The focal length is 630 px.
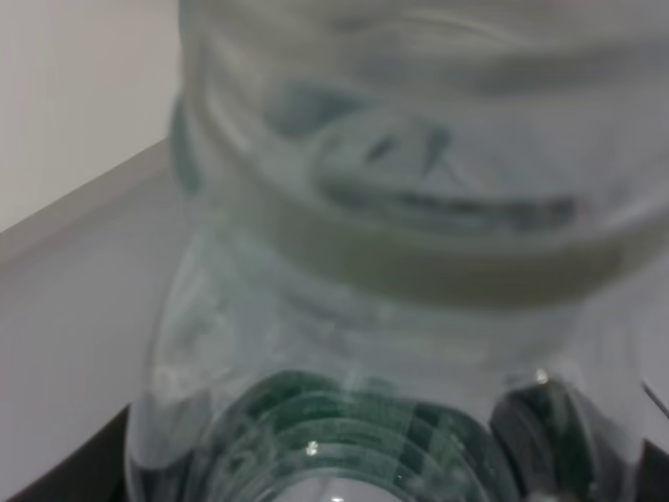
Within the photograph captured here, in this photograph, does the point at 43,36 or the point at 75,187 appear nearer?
the point at 43,36

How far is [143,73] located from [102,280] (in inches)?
4.27

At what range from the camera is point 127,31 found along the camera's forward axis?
230 millimetres

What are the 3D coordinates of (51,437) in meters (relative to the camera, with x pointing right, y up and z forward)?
(-0.128, -0.083, 0.290)

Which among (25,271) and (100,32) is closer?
(100,32)

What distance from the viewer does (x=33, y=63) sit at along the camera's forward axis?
0.215 metres

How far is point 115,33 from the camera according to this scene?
22.8 cm

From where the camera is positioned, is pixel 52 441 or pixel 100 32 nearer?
pixel 100 32

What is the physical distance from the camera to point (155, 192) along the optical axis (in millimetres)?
324

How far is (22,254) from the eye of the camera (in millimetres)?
311

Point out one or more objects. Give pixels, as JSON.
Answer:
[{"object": "bottle", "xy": [418, 261]}]

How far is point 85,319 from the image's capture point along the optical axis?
30.6cm

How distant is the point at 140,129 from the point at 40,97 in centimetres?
5.9

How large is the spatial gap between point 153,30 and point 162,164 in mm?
95

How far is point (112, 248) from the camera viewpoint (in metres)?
0.316

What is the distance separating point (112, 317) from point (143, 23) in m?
0.141

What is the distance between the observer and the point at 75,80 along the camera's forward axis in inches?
9.23

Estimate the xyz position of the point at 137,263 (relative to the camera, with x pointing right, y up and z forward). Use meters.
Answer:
(-0.097, -0.004, 0.313)
